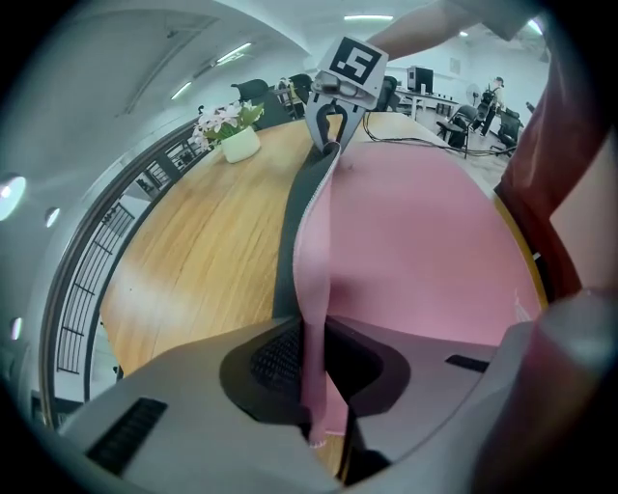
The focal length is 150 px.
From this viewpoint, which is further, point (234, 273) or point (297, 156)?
point (297, 156)

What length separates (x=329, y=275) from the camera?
13.5cm

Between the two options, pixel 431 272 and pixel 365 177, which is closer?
pixel 431 272

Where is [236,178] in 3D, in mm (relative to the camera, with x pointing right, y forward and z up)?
(-180, 319, 165)

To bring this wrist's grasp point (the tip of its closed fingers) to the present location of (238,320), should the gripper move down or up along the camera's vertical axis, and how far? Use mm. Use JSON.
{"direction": "down", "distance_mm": 22}

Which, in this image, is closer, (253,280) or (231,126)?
(253,280)

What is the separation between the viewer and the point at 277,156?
0.334m

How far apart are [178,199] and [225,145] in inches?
9.12

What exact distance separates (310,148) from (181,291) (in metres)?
0.394

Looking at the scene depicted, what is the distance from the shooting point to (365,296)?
12.5cm

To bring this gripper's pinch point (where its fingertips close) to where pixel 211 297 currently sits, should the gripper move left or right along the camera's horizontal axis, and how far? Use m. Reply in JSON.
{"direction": "left", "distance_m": 0.121}

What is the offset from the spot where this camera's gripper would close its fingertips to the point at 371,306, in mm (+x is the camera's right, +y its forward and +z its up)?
(48, 11, -3)

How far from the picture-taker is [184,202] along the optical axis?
332mm

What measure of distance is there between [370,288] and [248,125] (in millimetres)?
535

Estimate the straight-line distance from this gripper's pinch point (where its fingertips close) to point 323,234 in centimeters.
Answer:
7.6

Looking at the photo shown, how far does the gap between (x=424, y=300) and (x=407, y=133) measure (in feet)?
1.483

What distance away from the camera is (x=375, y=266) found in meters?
0.135

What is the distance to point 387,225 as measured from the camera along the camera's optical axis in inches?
6.01

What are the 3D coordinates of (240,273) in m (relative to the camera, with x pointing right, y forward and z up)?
(-0.078, 0.157, -0.033)

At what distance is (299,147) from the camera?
0.344 meters

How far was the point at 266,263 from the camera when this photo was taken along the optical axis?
0.514 feet

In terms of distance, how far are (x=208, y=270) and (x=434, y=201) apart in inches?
12.39

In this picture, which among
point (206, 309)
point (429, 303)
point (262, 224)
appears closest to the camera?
point (429, 303)

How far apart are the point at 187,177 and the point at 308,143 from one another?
0.549 metres

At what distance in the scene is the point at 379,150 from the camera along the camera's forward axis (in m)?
0.263

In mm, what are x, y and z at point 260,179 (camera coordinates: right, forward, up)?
(-101, 278, 134)

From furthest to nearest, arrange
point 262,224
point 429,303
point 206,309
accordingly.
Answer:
1. point 262,224
2. point 206,309
3. point 429,303
